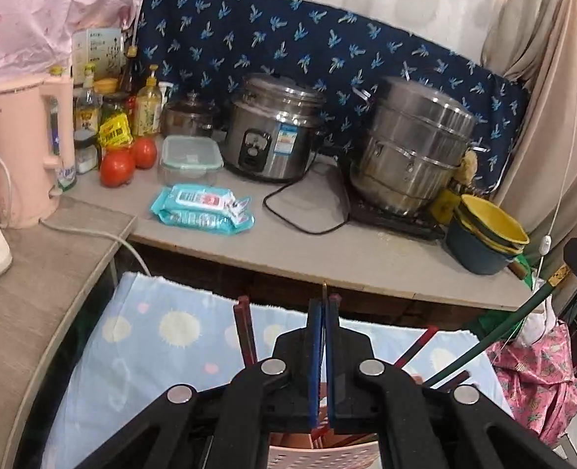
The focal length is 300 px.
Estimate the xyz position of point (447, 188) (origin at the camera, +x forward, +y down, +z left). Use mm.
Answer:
(852, -144, -495)

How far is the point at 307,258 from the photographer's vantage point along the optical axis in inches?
22.99

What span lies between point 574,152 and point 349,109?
0.916 metres

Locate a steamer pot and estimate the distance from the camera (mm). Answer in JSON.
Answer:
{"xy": [412, 149], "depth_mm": 631}

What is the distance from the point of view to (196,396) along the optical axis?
6.9 cm

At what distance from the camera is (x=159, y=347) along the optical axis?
0.362 meters

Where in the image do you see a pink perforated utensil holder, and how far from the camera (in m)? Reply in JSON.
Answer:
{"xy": [323, 461], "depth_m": 0.212}

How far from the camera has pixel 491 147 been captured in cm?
86.5

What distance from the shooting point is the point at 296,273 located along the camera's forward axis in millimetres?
545

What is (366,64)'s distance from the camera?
33.07 inches

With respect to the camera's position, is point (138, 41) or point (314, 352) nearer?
point (314, 352)

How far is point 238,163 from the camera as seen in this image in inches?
29.64

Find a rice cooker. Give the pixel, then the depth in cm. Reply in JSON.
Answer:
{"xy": [268, 130], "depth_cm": 69.9}

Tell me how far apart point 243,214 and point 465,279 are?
21.82 inches

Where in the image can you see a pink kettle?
(31, 145)

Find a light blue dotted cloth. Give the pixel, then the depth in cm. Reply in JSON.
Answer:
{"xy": [150, 352], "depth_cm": 35.0}

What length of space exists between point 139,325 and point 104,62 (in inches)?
32.66

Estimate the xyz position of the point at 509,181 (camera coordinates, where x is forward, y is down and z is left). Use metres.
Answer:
(0.887, -0.193, -0.803)

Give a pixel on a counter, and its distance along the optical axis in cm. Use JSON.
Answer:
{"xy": [372, 253], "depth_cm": 65.3}

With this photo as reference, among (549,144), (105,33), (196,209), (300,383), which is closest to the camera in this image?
(300,383)

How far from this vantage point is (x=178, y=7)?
750 millimetres

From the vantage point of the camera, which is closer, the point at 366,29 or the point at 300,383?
the point at 300,383

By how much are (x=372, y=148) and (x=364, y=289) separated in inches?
13.63
